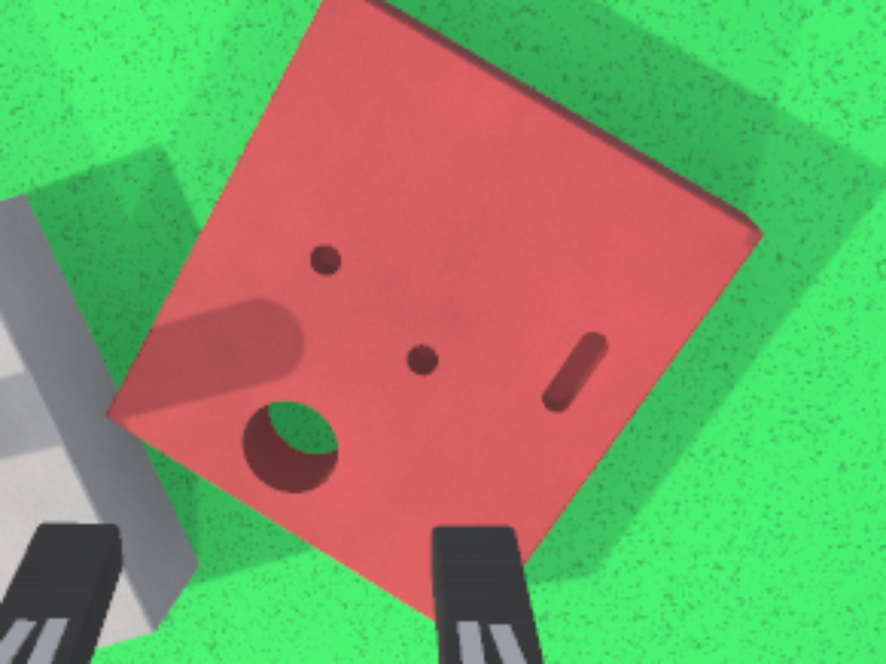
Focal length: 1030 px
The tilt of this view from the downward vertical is 18°.
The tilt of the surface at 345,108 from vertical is 90°.
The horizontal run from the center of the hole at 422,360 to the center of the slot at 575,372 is 0.03 m.
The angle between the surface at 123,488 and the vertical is 0°.
